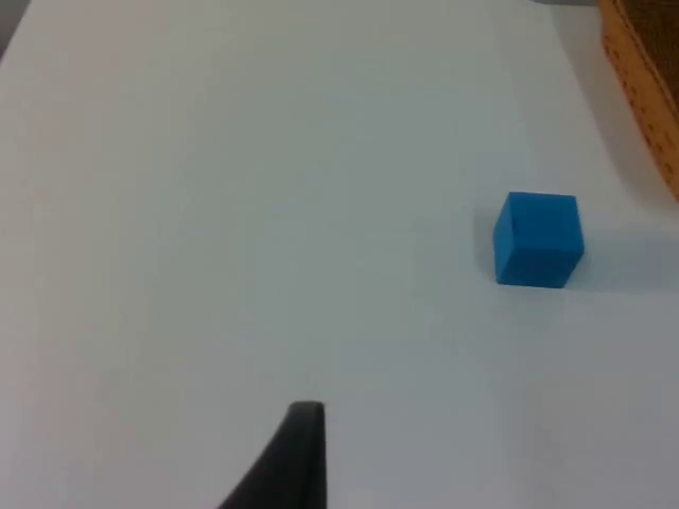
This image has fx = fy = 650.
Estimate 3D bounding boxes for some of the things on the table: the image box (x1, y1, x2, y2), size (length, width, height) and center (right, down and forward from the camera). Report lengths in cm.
blue cube: [493, 192, 585, 288]; [5.2, 5.0, 5.0]; [14.2, -0.8, 47.9] cm

